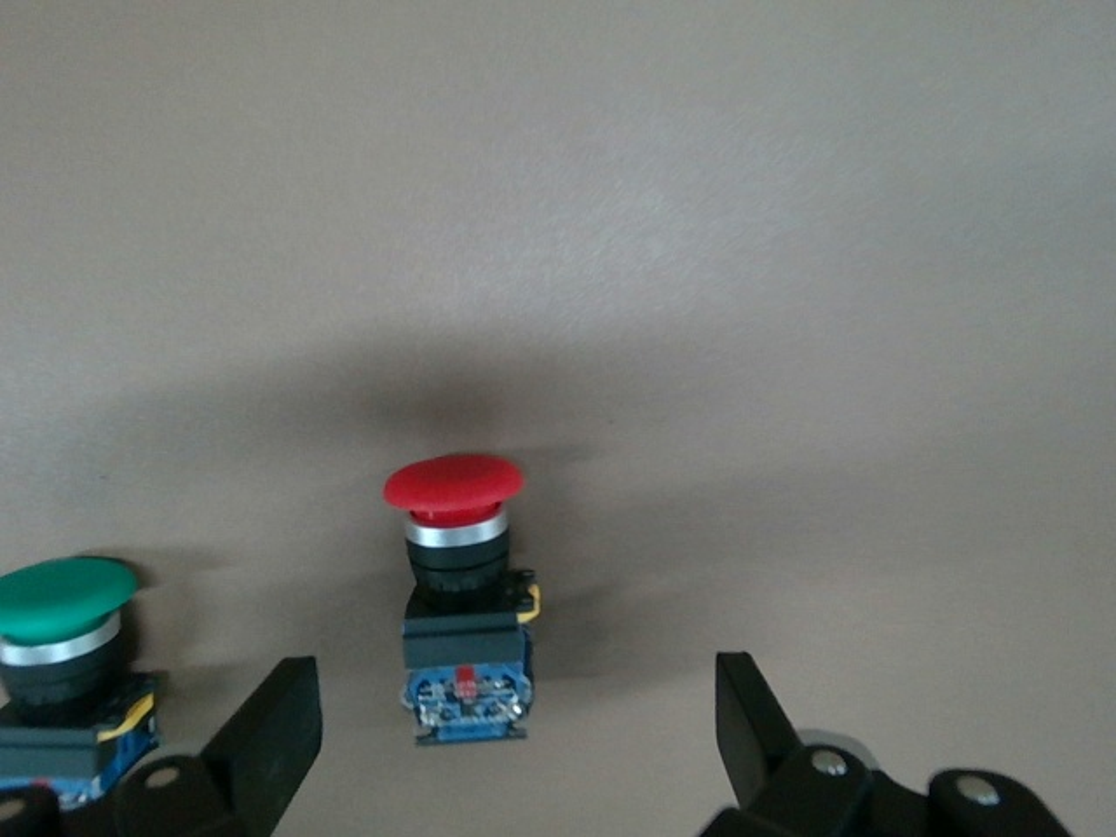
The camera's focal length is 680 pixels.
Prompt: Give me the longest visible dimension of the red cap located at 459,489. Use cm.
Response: 3.8 centimetres.

